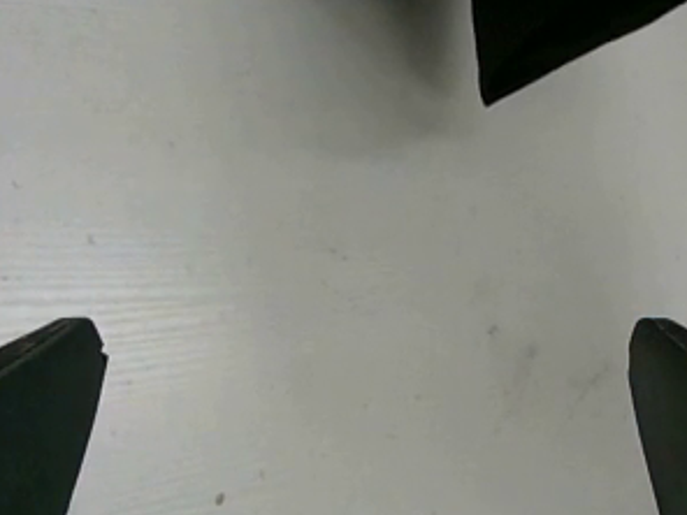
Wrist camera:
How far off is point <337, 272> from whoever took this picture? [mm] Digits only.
502
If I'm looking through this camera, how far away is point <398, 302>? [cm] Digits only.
51.7
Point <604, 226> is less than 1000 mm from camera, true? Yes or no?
yes
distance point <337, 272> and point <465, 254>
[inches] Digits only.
3.7
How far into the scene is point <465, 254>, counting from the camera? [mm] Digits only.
553
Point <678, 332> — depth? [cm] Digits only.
13.0
